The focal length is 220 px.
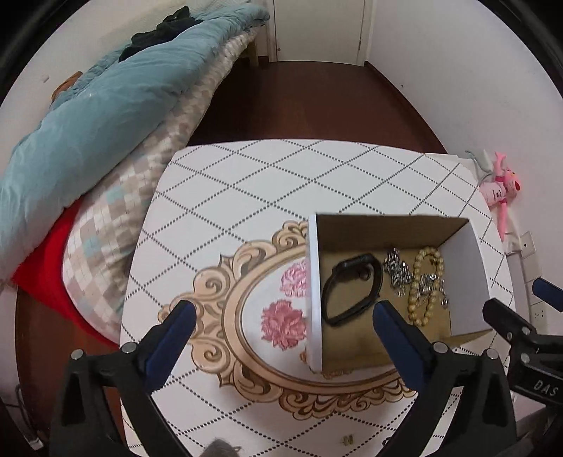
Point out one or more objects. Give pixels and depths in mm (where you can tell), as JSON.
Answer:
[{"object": "black bracelet", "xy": [352, 290]}, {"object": "table", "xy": [282, 183], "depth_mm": 270}, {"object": "teal duvet", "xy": [99, 116]}, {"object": "open cardboard box", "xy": [314, 281], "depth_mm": 143}, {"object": "silver chain", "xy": [398, 271]}, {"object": "beige bead bracelet", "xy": [426, 285]}]

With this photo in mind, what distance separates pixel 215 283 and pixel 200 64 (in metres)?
0.518

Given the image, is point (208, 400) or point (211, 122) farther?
point (211, 122)

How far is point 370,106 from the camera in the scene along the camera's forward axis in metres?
1.126

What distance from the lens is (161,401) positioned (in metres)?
0.154

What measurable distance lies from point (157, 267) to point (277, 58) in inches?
83.94

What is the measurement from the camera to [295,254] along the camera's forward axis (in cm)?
22.7

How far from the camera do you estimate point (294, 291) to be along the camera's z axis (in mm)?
210

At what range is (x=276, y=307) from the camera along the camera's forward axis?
0.666 ft

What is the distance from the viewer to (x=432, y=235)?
192mm

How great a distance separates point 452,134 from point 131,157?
1.258 metres

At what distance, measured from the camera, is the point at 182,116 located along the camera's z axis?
37.7cm

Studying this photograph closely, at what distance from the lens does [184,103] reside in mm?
393

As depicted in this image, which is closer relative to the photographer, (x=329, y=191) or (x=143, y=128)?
(x=329, y=191)

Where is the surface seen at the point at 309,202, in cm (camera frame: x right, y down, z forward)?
(3.2, -4.3, 25.5)

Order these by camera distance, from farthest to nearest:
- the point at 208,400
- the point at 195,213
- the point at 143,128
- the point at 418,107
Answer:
1. the point at 418,107
2. the point at 143,128
3. the point at 195,213
4. the point at 208,400

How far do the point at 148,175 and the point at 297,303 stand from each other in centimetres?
30.9

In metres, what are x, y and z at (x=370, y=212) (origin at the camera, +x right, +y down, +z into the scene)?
(0.107, -0.033, 0.248)
